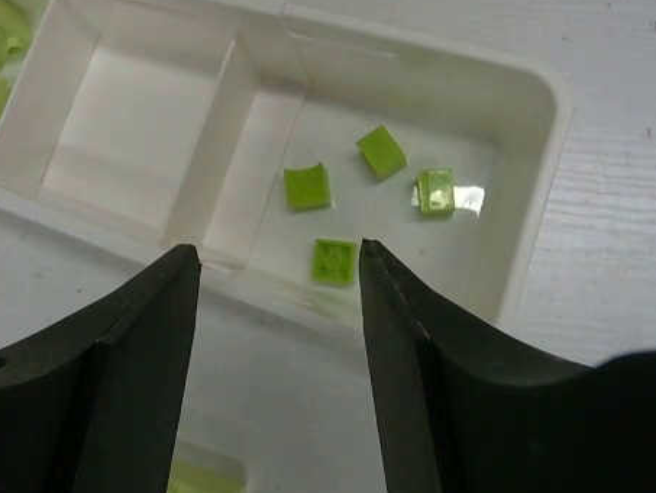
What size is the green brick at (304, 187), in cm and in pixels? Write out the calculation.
Real size ≈ 1.8 cm
Endpoints: (285, 190), (328, 184)
Apparent size = √((328 − 285)² + (190 − 184)²) = 43 px
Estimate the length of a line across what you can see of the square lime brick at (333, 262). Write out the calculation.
Real size ≈ 1.7 cm
Endpoints: (331, 282), (336, 241)
Apparent size = √((336 − 331)² + (282 − 241)²) = 41 px
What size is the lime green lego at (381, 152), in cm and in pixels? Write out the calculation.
Real size ≈ 1.8 cm
Endpoints: (369, 134), (394, 171)
Apparent size = √((394 − 369)² + (171 − 134)²) = 45 px
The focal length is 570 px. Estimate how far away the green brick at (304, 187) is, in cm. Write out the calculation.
Distance = focal length × real size ÷ apparent size = 570 × 1.8 ÷ 43 = 23.9 cm
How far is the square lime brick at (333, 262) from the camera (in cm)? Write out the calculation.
Distance = focal length × real size ÷ apparent size = 570 × 1.7 ÷ 41 = 23.6 cm
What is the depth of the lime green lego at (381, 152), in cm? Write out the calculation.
Distance = focal length × real size ÷ apparent size = 570 × 1.8 ÷ 45 = 22.8 cm
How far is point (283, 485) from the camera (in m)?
0.222
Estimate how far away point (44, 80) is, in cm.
24.8
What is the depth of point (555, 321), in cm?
21.3
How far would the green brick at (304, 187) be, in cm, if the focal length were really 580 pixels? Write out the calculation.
Distance = focal length × real size ÷ apparent size = 580 × 1.8 ÷ 43 = 24.3 cm
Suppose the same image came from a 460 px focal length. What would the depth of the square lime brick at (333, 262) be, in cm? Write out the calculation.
Distance = focal length × real size ÷ apparent size = 460 × 1.7 ÷ 41 = 19.1 cm
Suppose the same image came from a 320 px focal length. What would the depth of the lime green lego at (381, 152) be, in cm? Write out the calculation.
Distance = focal length × real size ÷ apparent size = 320 × 1.8 ÷ 45 = 12.8 cm
